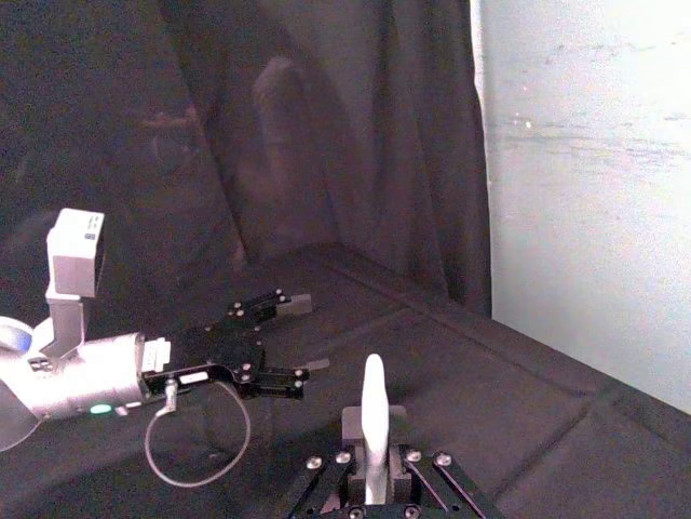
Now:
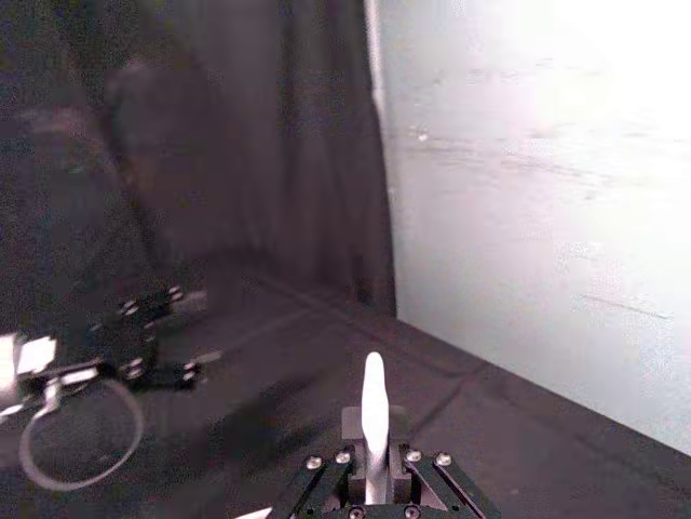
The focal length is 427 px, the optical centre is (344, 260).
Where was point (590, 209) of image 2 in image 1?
out of view
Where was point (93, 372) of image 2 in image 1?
[206, 374]
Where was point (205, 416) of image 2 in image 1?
[308, 420]
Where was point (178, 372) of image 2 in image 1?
[289, 379]
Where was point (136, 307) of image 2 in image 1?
[243, 309]
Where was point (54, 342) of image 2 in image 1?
[170, 343]
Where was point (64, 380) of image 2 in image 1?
[180, 380]
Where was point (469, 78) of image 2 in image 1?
[588, 56]
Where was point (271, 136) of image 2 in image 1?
[363, 130]
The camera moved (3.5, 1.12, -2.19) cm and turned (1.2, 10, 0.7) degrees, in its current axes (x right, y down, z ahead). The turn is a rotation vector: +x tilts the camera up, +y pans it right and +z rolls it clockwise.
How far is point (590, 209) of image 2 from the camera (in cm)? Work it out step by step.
In image 1: out of view, so can't triangulate
Depth by eye ~ 62.9 cm
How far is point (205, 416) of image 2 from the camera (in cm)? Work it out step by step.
In image 1: (308, 420)
Lens distortion: small
With the camera's turn undone = (308, 420) rotated by (-1.2, -10, -0.7) degrees = (233, 436)
Disparity in x = 233 - 205 = 28 px
Pixels from centre = 233 - 344 = -111 px
Depth = (focal length * move right - pixels from centre * move ahead) / disparity = (427 * 3.5 - (-111) * (-2.19)) / 28 = (1494.5 - 243.09) / 28 = 1251.41 / 28 = 44.7 cm
